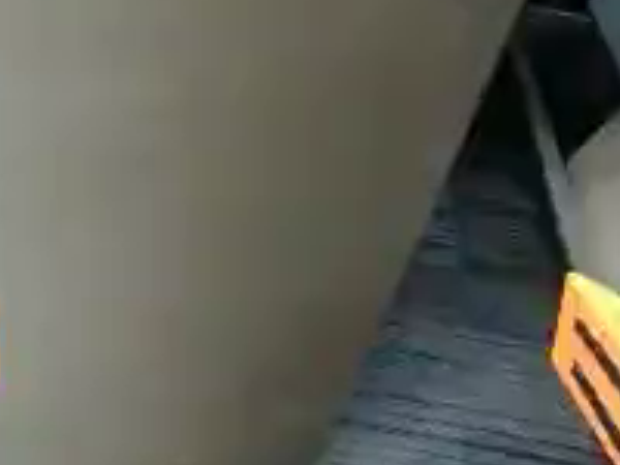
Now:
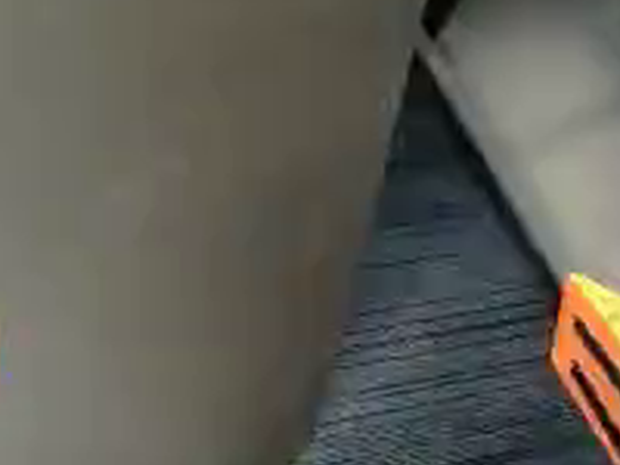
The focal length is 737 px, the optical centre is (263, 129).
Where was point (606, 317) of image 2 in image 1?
on the gripper
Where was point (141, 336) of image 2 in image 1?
[138, 276]
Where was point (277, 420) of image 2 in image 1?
[269, 449]
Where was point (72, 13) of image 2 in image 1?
out of view
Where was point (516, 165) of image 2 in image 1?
hidden
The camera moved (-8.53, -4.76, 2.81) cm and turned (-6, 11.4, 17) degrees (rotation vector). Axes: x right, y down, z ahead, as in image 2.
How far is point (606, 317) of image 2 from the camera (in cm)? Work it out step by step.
In image 1: it moves with the camera, so can't triangulate
Depth by eye: about 15.8 cm
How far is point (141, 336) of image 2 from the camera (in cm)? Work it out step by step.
In image 1: (138, 276)
Lens distortion: small
With the camera's turn undone = (138, 276) rotated by (6, -11.4, -17) degrees = (25, 256)
Disparity in x = 25 - 141 = -116 px
Pixels from centre = 25 - 263 = -238 px
Depth = (focal length * move right - pixels from centre * move ahead) / disparity = (737 * (-8.53) - (-238) * 2.81) / (-116) = (-6286.61 - (-668.78)) / (-116) = -5617.83 / (-116) = 48.4 cm
